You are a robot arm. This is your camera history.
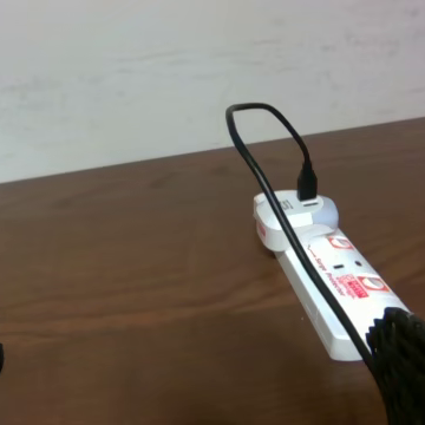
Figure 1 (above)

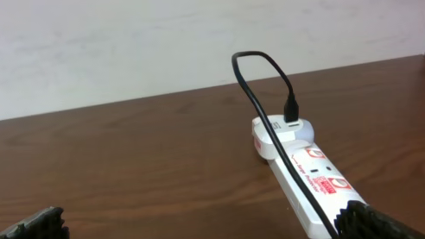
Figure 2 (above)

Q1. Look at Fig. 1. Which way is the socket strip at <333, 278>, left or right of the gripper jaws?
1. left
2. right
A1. 2

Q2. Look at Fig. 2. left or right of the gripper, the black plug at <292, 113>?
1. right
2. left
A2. 1

